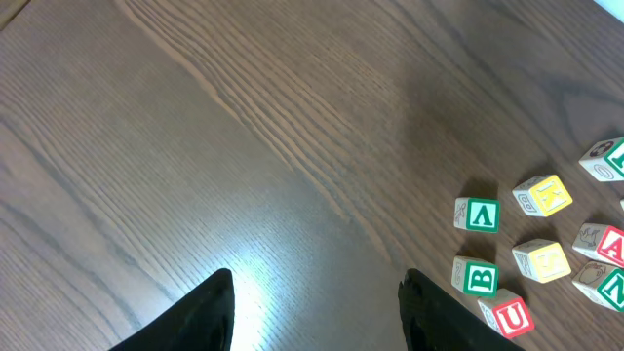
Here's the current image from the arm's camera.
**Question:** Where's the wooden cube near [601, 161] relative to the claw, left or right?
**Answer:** Right

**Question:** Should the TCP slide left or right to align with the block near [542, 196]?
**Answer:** Right

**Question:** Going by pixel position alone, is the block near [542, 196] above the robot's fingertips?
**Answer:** Yes

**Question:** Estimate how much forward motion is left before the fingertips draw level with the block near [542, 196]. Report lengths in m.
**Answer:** 0.185m

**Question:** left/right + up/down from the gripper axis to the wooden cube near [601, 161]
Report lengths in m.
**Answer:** Right: 0.272m, down: 0.046m

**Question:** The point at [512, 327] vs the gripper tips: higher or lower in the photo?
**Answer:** Lower

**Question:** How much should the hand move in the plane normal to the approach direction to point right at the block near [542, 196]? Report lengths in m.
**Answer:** Right: 0.213m, down: 0.074m

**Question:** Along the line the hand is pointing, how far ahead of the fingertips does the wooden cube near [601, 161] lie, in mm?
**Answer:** 203mm

